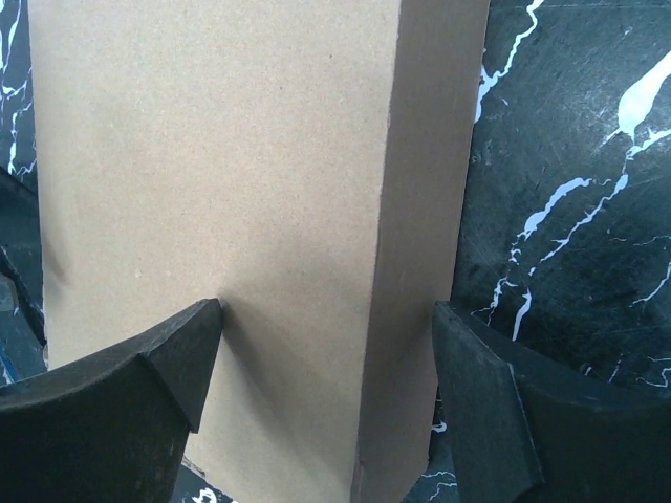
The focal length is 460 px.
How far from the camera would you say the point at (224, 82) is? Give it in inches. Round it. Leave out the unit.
5

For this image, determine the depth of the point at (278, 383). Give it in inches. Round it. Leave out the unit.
5

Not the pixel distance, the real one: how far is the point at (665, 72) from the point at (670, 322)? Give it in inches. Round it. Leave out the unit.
3

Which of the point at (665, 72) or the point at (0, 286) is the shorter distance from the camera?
point at (665, 72)

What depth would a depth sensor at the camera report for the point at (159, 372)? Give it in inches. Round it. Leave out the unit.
4

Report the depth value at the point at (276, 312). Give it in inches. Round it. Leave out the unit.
5

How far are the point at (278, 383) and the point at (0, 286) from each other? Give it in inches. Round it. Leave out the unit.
5

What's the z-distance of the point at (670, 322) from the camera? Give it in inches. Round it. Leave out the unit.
5

